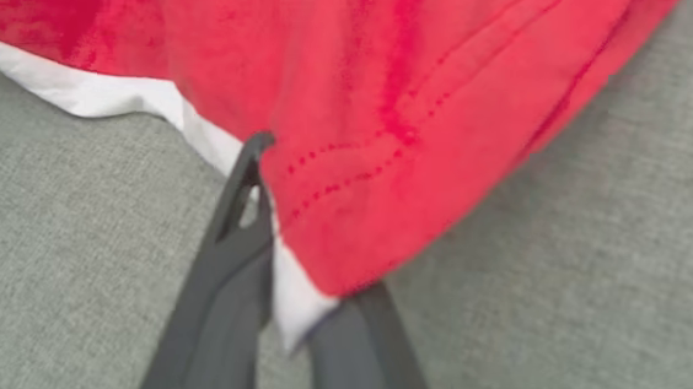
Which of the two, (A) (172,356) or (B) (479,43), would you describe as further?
(B) (479,43)

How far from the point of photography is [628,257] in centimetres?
12.6

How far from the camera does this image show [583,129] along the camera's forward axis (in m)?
0.141

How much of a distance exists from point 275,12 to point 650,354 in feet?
0.365

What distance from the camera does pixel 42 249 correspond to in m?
0.167

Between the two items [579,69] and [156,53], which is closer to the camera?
[579,69]

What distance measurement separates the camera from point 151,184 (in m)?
0.167

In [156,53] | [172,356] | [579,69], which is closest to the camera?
[172,356]

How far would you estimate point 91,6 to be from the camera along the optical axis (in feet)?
0.593

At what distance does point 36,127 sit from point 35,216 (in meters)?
0.036

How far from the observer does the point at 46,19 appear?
17.7 cm

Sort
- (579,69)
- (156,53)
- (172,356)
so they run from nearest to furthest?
(172,356), (579,69), (156,53)

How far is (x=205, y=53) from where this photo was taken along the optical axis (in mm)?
157

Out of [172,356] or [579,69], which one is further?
[579,69]

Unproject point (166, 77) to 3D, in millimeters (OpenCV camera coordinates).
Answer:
(-54, -35, 174)

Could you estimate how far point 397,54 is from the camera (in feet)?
0.418

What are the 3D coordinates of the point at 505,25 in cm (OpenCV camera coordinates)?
(3.4, -3.7, 13.1)

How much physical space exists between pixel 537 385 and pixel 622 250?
0.032 meters

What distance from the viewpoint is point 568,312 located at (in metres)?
0.125

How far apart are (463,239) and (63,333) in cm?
10.3

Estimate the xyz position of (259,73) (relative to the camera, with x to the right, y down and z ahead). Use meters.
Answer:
(-0.022, -0.031, 0.149)

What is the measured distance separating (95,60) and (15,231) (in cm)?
5.8
